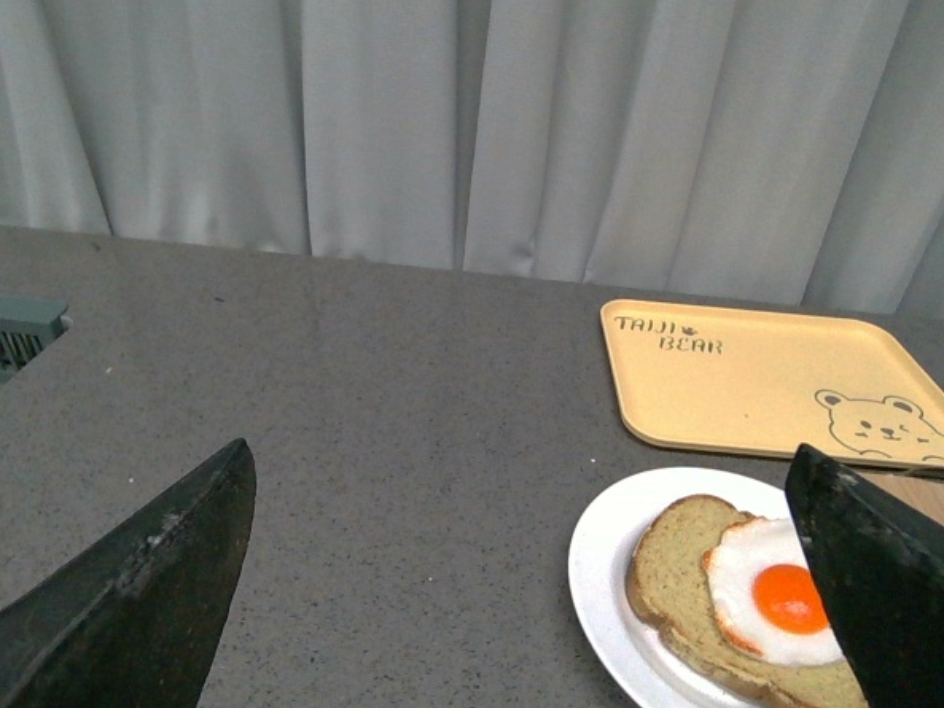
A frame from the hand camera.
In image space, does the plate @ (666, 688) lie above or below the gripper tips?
below

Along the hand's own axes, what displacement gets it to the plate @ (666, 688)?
right 0.100 m / down 0.251 m / forward 0.119 m

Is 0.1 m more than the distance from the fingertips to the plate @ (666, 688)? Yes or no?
no

